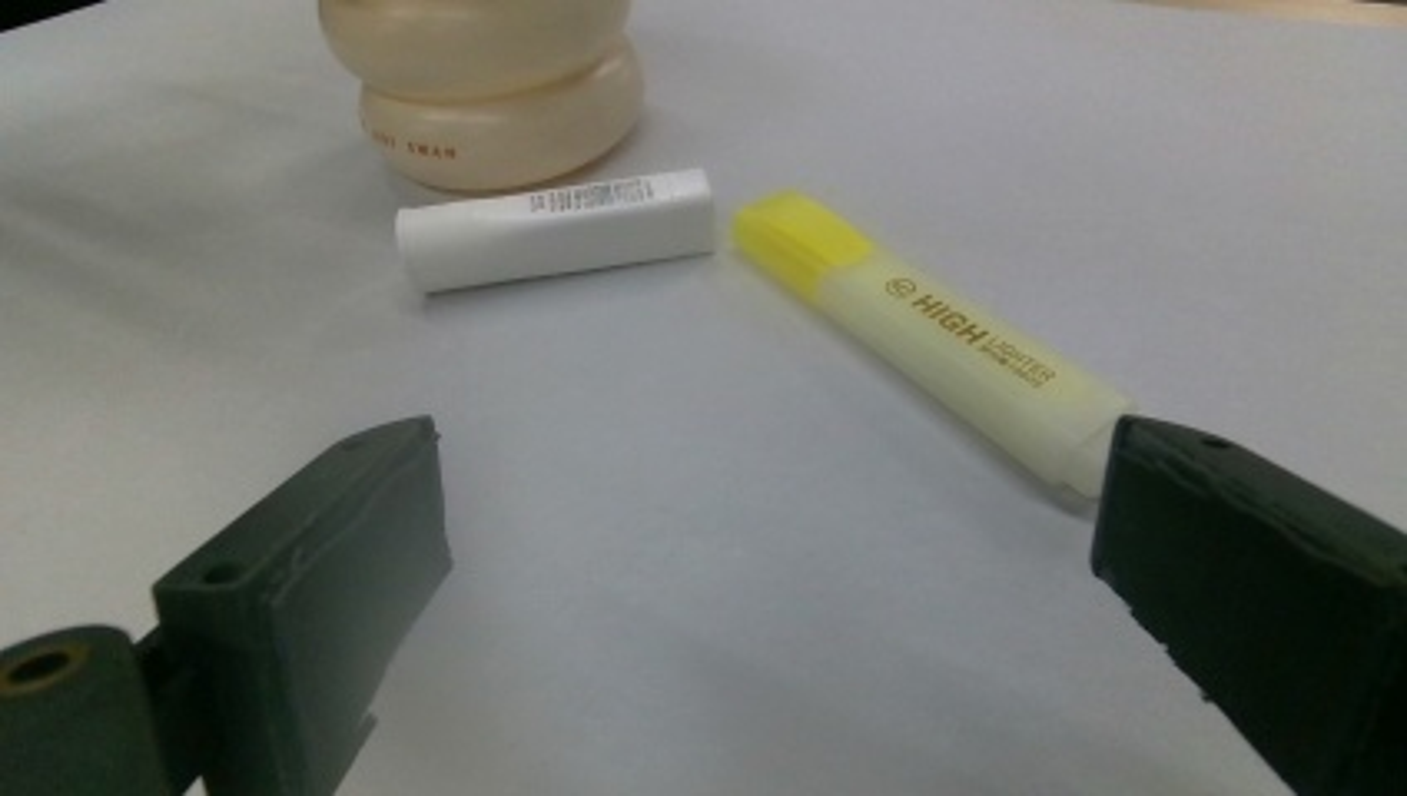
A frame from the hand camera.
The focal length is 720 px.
Looking at the white tube seen at (555,227), how wide is it, in cm? Round it. -> 2cm
What would the white tube seen at (555,227) measure tip to tip, in cm? Round it. -> 9cm
Which sits further from the lens, the white tube seen at (555,227) or the yellow highlighter seen at (927,343)? -> the white tube
